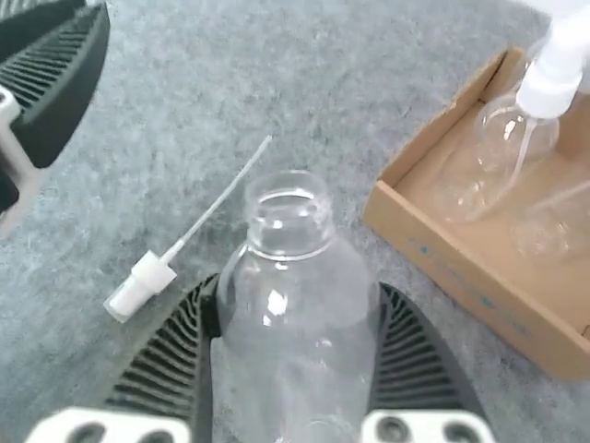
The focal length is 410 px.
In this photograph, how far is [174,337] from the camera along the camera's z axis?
0.102 m

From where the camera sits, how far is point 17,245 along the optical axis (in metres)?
0.280

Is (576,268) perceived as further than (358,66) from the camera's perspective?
No

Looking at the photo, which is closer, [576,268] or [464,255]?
[464,255]

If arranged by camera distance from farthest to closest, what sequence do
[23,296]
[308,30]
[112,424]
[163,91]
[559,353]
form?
1. [308,30]
2. [163,91]
3. [23,296]
4. [559,353]
5. [112,424]

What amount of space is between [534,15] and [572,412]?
343 mm

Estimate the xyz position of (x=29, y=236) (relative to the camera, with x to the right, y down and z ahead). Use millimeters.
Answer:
(-187, 10, 283)

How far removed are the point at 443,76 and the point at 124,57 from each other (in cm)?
28.8

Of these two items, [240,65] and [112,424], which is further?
[240,65]

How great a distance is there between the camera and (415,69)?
38.3 cm

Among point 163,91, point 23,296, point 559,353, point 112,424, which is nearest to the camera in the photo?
point 112,424

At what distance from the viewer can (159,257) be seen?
275mm

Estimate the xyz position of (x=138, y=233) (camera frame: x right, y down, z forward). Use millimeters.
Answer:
(-114, 8, 289)

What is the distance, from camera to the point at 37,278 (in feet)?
0.885

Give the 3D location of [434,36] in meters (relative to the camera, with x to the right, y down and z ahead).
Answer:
(0.128, -0.181, 0.407)

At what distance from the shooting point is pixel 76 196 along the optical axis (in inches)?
11.84

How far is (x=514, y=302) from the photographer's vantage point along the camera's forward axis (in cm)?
22.3

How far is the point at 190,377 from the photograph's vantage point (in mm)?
89

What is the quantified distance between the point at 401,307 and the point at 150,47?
0.362 m

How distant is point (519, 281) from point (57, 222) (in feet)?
1.049

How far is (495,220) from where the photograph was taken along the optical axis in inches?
12.02

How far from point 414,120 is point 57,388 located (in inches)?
12.52

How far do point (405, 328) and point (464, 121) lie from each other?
0.286 meters
